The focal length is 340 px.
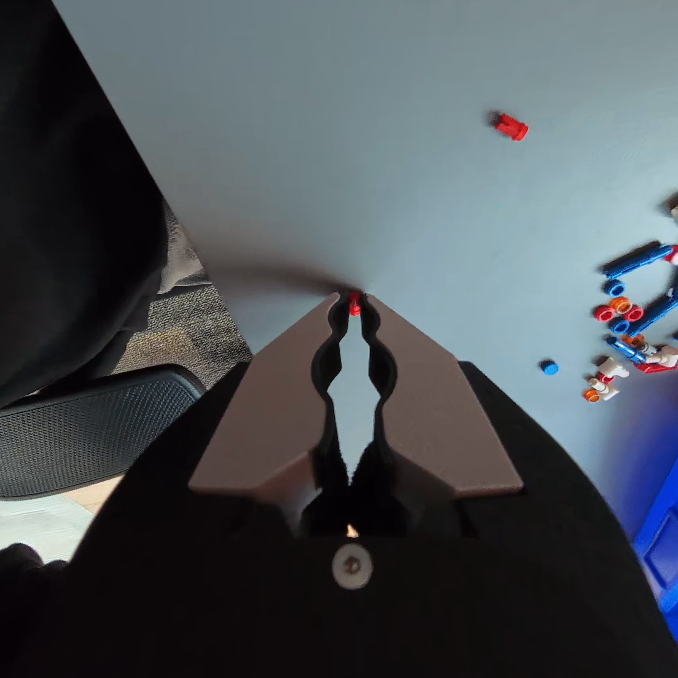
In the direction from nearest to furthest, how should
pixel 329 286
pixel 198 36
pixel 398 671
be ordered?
pixel 398 671
pixel 198 36
pixel 329 286

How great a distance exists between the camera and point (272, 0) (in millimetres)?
97

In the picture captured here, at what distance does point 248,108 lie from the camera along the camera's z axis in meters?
0.112

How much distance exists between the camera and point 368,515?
17.7 centimetres

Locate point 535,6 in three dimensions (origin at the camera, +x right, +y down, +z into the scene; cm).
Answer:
(5.8, -9.8, 9.5)

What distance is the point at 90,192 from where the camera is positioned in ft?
0.609

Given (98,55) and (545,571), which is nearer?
(545,571)

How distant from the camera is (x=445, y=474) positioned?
65 millimetres

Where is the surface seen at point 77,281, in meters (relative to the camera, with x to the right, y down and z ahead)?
(-0.145, -0.032, 0.199)

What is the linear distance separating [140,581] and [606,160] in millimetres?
176

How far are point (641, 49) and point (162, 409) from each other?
315 millimetres

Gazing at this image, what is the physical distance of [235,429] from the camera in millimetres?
78

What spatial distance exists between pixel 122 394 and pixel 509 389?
25.9 cm

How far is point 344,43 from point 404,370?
0.100 metres

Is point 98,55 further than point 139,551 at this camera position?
Yes

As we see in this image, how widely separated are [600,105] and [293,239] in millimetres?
118

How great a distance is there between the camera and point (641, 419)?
20.2 centimetres

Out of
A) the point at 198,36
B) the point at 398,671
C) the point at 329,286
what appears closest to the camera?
the point at 398,671

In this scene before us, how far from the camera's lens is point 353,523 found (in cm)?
18.1

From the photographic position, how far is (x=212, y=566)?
51mm

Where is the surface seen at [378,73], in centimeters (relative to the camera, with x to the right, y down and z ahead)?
(1.3, -8.4, 10.6)

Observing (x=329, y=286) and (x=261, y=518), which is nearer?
(x=261, y=518)

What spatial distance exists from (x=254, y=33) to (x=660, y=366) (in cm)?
23.4
